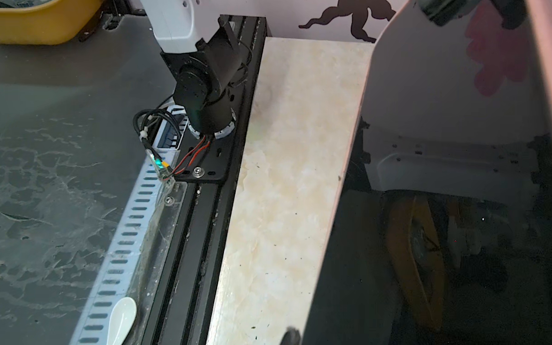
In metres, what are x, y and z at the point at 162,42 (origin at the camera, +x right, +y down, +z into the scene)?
(-0.122, -0.135, 0.371)

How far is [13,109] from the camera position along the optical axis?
558mm

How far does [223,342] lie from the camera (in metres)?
0.33

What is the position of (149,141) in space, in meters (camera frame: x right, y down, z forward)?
(-0.180, -0.043, 0.494)

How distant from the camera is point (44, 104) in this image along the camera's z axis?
562 millimetres

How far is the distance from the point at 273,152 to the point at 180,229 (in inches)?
6.39

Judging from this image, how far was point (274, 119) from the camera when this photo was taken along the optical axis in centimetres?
51.4

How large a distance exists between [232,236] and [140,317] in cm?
12.0

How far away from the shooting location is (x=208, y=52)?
0.38 metres

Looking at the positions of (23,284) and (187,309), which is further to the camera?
(23,284)

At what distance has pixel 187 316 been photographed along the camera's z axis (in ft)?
1.16

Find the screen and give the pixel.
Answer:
[446,241]

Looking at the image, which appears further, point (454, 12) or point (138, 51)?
point (138, 51)

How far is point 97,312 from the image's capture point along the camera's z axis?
36.2cm

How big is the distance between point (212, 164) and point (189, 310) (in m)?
0.18

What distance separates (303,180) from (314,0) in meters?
0.41

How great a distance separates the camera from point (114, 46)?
64.7cm

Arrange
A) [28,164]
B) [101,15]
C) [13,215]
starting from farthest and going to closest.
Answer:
[101,15]
[28,164]
[13,215]
